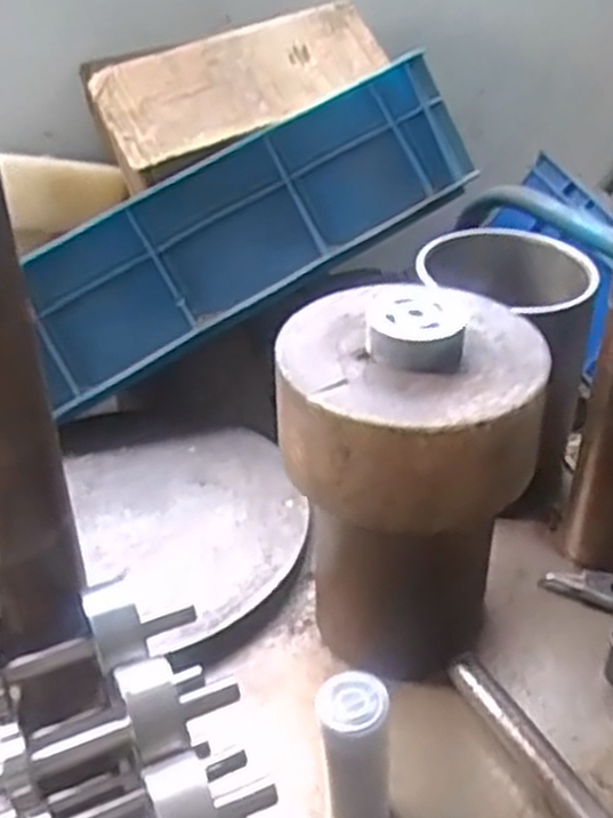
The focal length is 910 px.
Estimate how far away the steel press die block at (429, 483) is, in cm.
54.0
